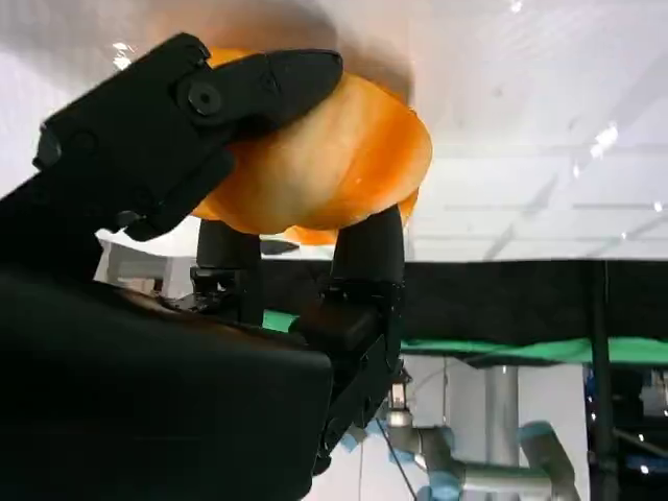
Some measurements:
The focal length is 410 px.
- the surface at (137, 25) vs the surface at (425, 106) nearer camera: The surface at (137, 25)
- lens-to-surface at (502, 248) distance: 15 inches
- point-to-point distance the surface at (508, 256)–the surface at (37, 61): 16 inches
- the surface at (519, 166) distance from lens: 8 inches
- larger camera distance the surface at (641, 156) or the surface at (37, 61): The surface at (641, 156)
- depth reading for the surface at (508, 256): 17 inches
